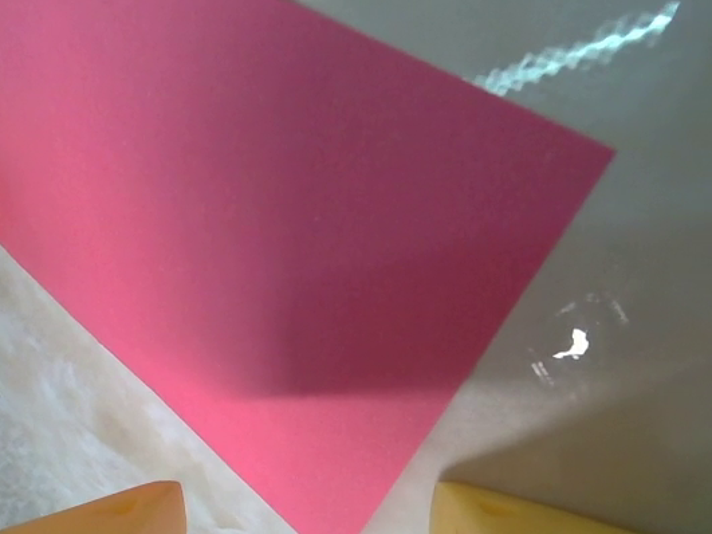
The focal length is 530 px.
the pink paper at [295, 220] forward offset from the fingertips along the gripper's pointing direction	1.0 centimetres
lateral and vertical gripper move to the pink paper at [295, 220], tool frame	0.2 centimetres to the left, then 4.9 centimetres up
